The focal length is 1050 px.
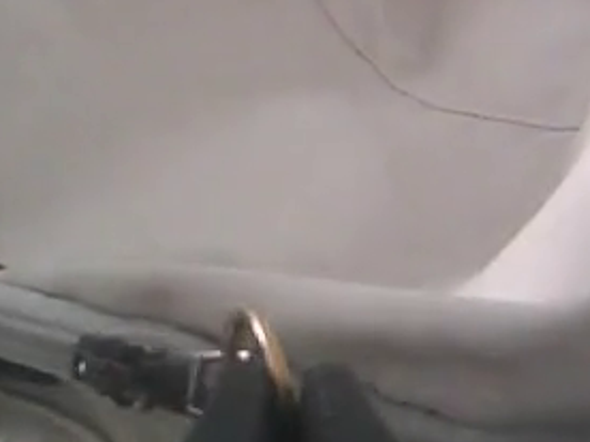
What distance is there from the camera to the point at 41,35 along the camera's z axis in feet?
1.009

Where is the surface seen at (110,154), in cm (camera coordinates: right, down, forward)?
(-5.6, -2.0, 31.6)

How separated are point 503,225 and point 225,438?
0.229 m

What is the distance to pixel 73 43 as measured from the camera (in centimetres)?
31.6

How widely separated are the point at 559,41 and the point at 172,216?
0.475 ft

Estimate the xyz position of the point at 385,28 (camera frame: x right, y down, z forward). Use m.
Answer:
(0.032, -0.069, 0.374)

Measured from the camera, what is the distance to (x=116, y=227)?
0.302 meters

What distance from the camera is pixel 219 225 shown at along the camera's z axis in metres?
0.313

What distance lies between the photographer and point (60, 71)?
31.2cm

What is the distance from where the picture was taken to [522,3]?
0.370 meters

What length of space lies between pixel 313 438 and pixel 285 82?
0.877 feet

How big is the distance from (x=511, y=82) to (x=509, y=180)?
0.140 ft

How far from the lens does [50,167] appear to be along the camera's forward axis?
0.301 meters

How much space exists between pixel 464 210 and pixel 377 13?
0.291ft

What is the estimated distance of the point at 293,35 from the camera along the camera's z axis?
1.198ft

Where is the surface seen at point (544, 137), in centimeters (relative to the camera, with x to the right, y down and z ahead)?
(7.9, -2.6, 33.4)

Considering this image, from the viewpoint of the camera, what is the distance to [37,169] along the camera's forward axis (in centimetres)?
29.8
